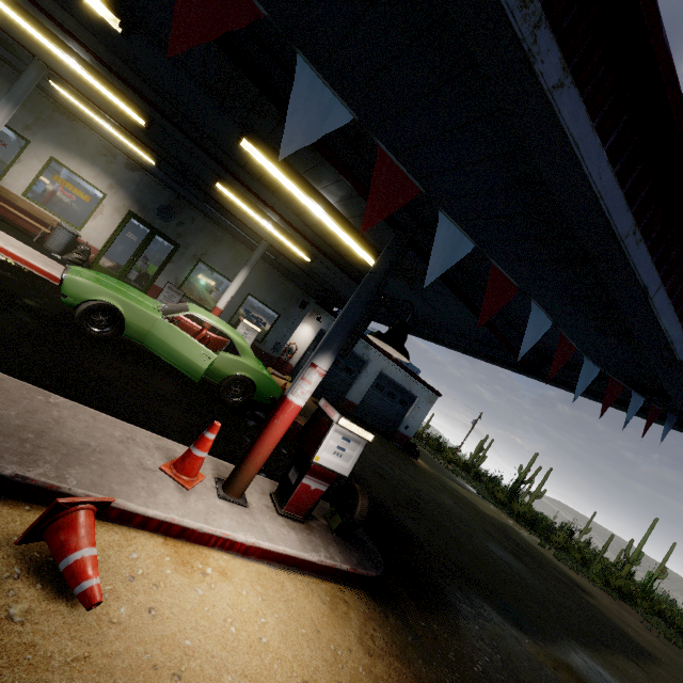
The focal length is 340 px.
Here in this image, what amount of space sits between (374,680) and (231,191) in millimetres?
8879

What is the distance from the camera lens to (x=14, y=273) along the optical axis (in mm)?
7105

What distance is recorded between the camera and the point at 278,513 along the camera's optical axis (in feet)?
14.5

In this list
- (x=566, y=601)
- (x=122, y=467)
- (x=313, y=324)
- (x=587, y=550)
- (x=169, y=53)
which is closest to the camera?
(x=169, y=53)

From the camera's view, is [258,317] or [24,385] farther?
[258,317]

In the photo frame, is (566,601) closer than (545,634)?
No

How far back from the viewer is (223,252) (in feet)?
45.1

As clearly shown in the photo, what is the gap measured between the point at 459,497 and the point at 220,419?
1702 centimetres

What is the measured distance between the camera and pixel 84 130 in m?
11.1

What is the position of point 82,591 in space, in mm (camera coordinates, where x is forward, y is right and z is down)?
(2197, -1665, 1610)

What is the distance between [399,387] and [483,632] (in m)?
15.3

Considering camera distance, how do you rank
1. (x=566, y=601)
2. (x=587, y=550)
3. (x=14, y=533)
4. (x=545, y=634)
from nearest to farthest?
(x=14, y=533), (x=545, y=634), (x=566, y=601), (x=587, y=550)

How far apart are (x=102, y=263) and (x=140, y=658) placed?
13334mm

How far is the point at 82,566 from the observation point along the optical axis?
89.4 inches

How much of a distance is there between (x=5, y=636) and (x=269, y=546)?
2262 millimetres

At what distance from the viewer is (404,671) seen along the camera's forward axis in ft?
11.6

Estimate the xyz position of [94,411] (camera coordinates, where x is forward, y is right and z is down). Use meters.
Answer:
(3.99, -2.89, 0.82)

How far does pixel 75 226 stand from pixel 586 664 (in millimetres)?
18248

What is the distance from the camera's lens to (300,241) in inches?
352

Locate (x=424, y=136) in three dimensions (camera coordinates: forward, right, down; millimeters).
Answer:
(2943, 713, -1771)

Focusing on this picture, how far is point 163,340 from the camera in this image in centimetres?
686

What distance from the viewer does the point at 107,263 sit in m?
12.3

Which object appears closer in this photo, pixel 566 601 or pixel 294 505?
pixel 294 505
